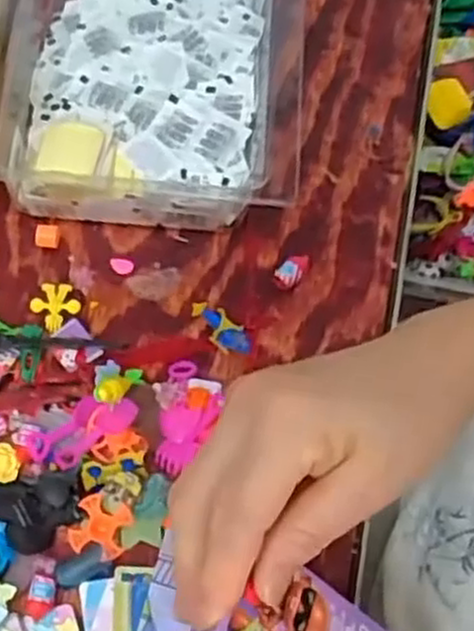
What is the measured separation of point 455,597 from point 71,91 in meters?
0.347

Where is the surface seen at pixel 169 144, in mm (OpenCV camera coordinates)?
(-39, -95, 445)

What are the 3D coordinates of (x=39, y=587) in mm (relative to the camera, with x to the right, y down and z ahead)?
(-93, 128, 344)

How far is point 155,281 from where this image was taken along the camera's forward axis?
0.431m

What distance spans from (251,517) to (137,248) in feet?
0.693

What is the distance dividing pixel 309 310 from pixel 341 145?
110 mm

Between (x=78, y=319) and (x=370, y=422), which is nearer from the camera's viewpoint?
(x=370, y=422)

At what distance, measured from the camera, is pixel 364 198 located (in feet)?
1.543

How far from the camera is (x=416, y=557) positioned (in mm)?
432

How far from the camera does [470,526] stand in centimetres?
39.3

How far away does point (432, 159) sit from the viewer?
0.725 meters

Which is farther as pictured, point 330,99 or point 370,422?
point 330,99

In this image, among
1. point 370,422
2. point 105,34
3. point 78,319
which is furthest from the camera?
point 105,34

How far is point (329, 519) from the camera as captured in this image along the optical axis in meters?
0.287

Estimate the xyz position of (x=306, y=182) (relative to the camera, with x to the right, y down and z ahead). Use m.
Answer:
(0.038, -0.075, 0.469)

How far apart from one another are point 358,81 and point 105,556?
323 mm

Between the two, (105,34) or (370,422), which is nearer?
(370,422)

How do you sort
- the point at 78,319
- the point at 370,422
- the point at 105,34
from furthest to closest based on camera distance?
the point at 105,34
the point at 78,319
the point at 370,422

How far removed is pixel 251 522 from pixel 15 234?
23.9 centimetres

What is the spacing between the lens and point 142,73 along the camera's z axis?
0.466 meters

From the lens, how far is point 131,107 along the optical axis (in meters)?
0.455

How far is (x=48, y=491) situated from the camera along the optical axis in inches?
14.01

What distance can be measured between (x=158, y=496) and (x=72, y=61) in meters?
0.268
